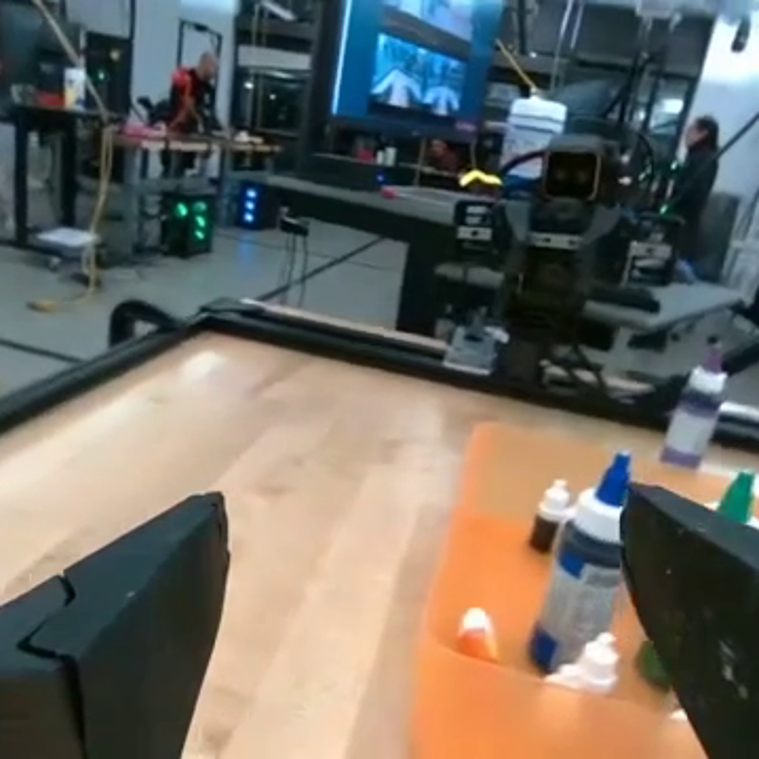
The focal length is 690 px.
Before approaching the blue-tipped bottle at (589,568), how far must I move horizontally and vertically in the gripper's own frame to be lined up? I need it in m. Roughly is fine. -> right: 0.10 m and down: 0.14 m
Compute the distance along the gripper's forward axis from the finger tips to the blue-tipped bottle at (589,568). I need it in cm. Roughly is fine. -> 18 cm
